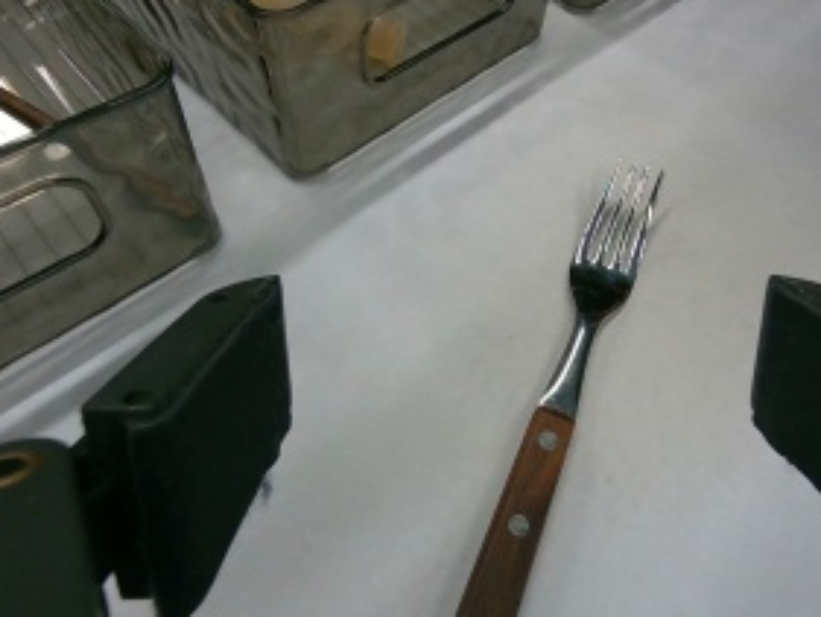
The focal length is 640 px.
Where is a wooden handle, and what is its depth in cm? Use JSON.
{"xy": [512, 533], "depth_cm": 17.8}
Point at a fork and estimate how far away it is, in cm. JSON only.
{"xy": [603, 264], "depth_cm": 24.0}
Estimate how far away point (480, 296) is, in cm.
22.9
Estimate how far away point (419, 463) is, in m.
0.194
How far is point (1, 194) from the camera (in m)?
0.156
